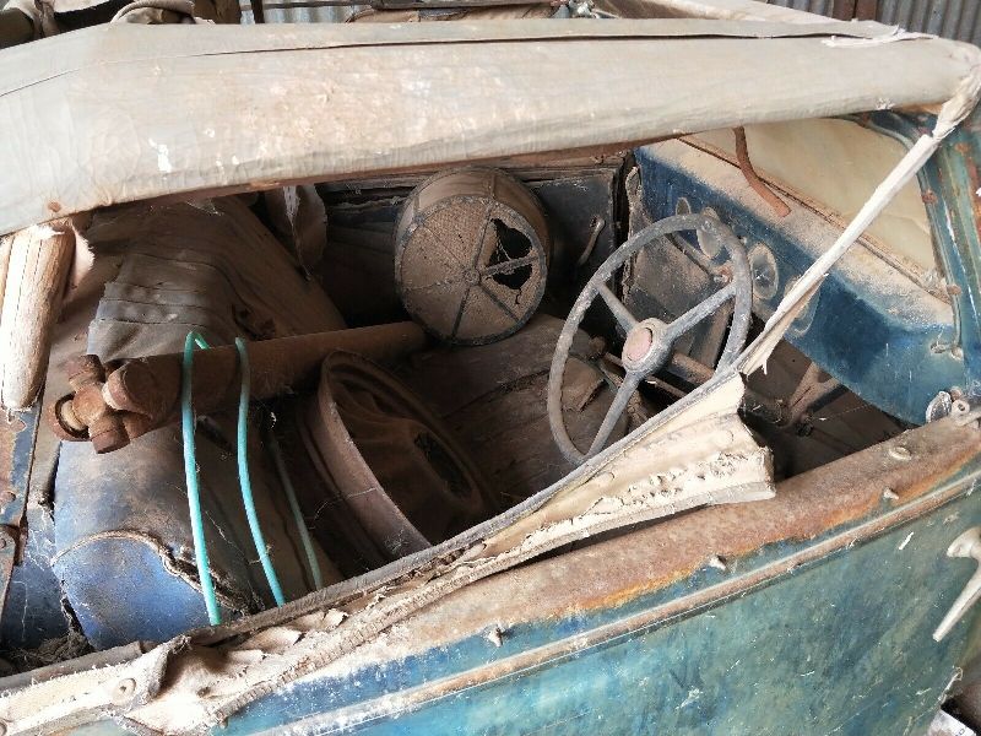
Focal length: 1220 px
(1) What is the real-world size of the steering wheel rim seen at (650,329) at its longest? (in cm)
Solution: approx. 40.0cm
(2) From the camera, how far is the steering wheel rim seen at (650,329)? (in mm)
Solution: approx. 1843mm
